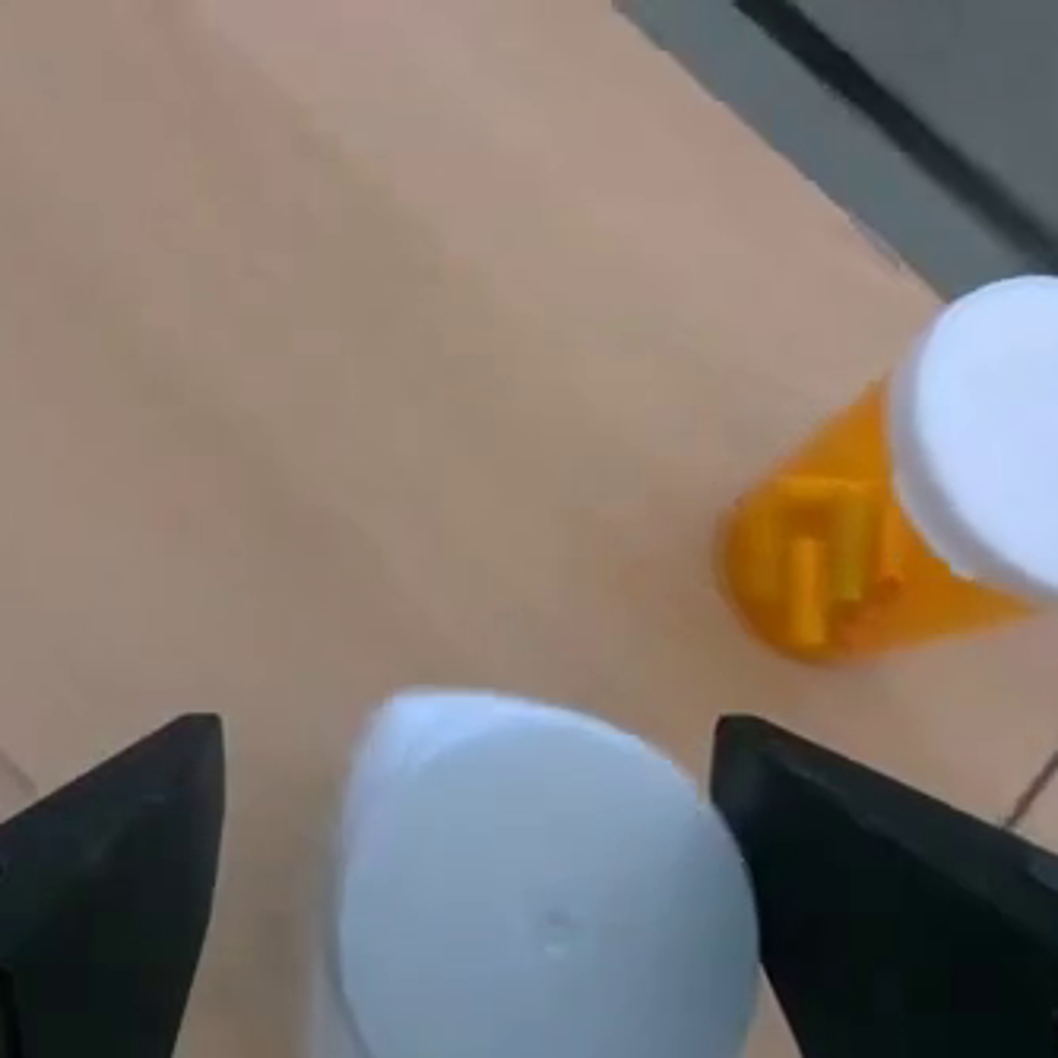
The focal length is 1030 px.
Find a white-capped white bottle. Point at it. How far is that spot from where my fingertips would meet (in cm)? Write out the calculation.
Where the fingertips would meet: pixel (486, 748), depth ≈ 10.9 cm
White-capped white bottle: pixel (536, 904), depth ≈ 9.0 cm
Forward = object depth - fingertip depth = 9.0 - 10.9 = -1.9 cm
Right of the fingertips ≈ 0.3 cm
Down from the fingertips ≈ 1.1 cm
Total distance = √(forward² + right² + down²) = √((-1.9)² + 0.3² + 1.1²) = 2.2 cm
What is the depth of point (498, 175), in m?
0.200
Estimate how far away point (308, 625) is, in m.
0.176
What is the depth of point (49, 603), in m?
0.172
